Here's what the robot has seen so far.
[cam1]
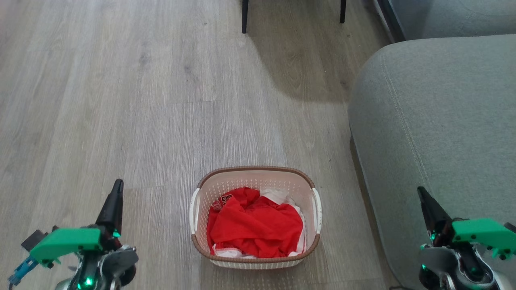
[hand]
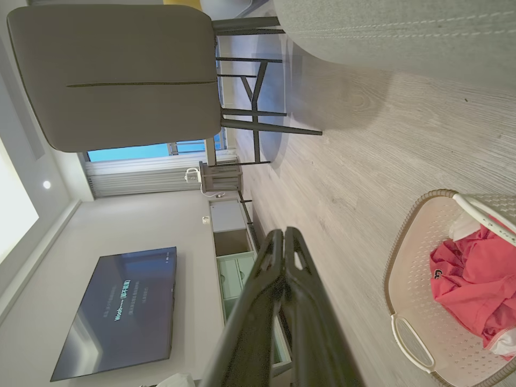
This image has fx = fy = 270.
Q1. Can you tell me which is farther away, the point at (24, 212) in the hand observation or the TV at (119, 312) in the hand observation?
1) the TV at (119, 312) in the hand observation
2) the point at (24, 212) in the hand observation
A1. 2

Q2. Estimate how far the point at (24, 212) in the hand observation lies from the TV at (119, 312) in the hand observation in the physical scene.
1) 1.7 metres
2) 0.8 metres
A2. 1

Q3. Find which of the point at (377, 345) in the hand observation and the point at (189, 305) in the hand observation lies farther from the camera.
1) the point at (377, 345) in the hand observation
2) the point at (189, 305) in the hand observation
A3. 2

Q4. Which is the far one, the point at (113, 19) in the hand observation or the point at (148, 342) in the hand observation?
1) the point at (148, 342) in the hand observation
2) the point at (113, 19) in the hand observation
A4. 1

